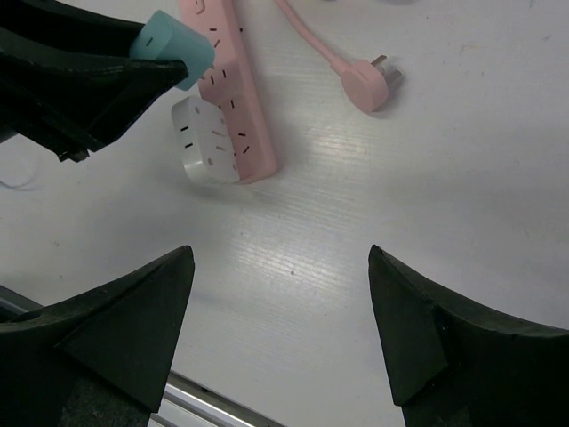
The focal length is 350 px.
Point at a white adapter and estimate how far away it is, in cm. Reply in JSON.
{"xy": [208, 153], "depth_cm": 25.3}
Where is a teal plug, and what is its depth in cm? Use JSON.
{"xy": [164, 39], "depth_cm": 23.1}
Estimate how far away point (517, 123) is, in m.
0.24
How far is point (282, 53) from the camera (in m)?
0.31
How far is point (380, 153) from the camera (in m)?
0.28
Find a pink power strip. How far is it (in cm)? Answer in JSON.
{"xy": [228, 84], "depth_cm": 29.9}
